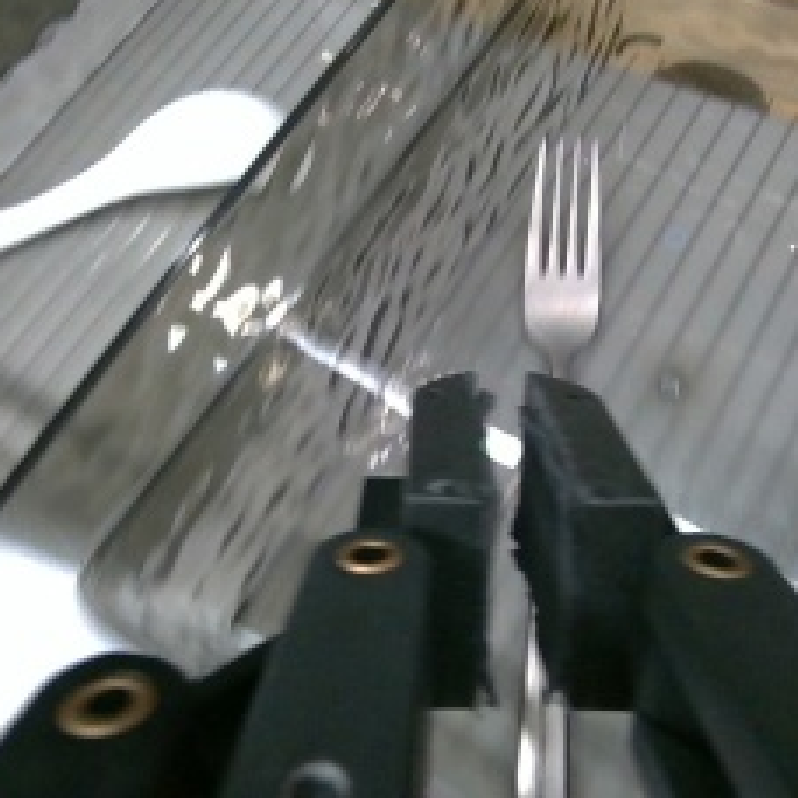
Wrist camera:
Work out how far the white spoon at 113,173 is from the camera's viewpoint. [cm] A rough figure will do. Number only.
27

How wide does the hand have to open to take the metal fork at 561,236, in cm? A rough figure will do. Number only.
2

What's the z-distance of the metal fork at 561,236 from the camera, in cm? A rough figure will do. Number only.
25

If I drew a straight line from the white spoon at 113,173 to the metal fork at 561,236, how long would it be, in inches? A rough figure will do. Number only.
6

